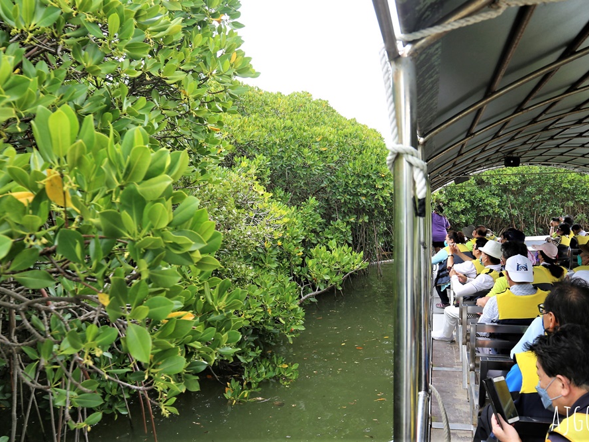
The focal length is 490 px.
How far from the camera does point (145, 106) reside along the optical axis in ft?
8.06

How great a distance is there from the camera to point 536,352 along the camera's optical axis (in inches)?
79.9

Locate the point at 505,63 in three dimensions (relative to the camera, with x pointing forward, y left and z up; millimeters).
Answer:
(2673, -1147, 855)

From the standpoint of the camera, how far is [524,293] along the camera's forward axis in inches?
150

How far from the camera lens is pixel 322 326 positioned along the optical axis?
8483 millimetres

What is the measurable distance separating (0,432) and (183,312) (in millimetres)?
4371

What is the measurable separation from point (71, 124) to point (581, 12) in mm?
2569

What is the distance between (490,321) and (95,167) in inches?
144

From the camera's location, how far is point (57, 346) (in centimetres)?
196

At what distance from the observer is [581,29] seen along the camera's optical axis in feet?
9.06

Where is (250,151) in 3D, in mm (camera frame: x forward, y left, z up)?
(8705, 774, 1231)

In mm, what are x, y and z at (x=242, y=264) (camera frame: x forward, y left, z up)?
(5396, 574, -473)

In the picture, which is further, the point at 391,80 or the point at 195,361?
the point at 195,361

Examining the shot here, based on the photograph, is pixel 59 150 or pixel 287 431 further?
pixel 287 431

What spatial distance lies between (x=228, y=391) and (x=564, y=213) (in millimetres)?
21427

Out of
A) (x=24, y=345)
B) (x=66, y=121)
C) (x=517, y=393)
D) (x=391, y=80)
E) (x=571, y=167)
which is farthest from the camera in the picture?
(x=571, y=167)

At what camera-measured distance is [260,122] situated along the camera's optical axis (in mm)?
8829

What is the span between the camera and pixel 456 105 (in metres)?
2.98

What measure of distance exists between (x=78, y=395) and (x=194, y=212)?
1224 millimetres

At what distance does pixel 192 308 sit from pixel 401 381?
113cm

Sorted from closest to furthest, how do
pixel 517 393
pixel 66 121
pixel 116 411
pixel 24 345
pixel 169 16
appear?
pixel 66 121, pixel 24 345, pixel 517 393, pixel 169 16, pixel 116 411

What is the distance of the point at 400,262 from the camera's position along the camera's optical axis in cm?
142

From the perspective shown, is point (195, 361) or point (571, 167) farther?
point (571, 167)
